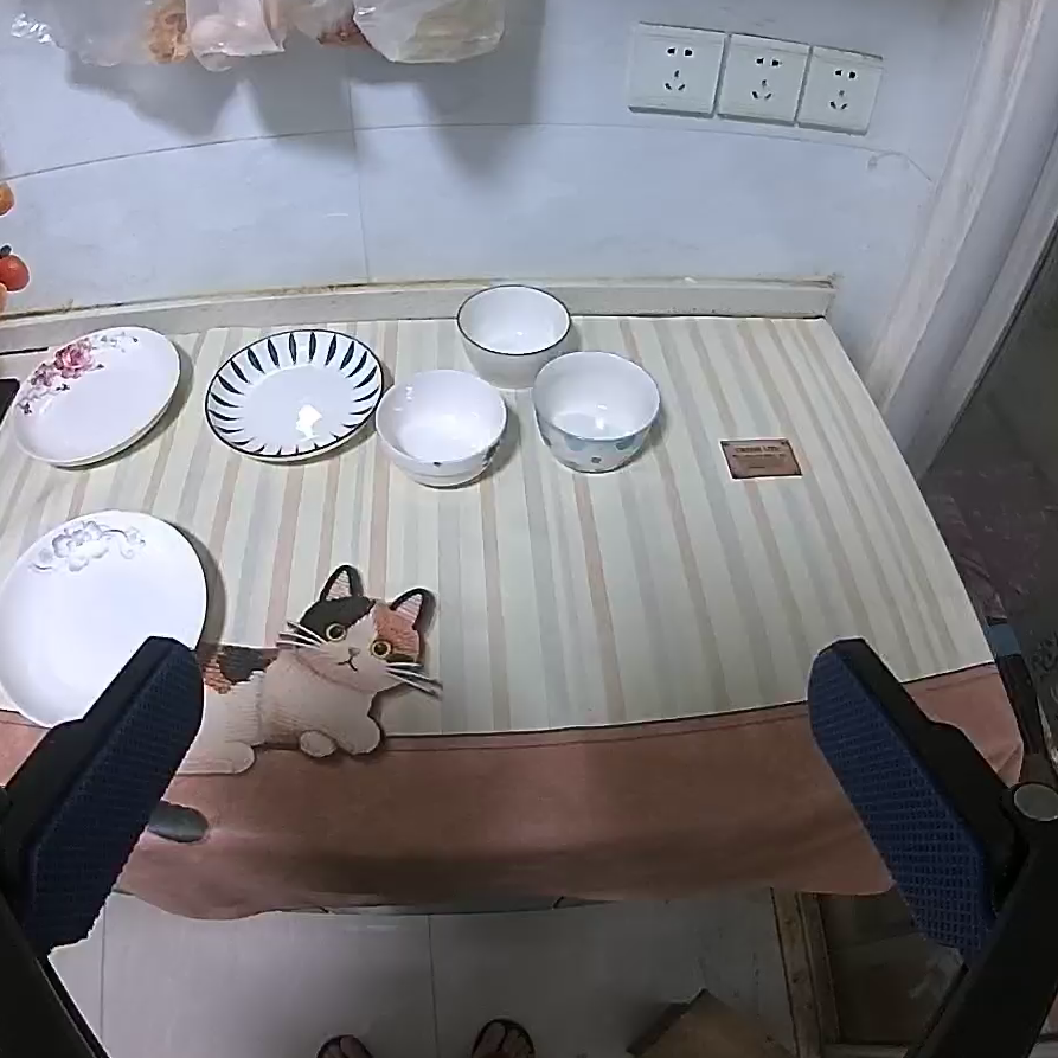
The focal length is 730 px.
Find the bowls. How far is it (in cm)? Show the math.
Pixel: (596, 411)
Opposite edges: (534, 412), (661, 412)
Size in pixels = 661 − 534 = 127 px
Physical size ≈ 12.5 cm
Distance = focal length × physical size ÷ size in pixels = 730 × 12.5 ÷ 127 = 71.9 cm
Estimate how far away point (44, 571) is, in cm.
56.7
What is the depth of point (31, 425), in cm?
70.1
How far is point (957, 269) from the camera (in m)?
0.638
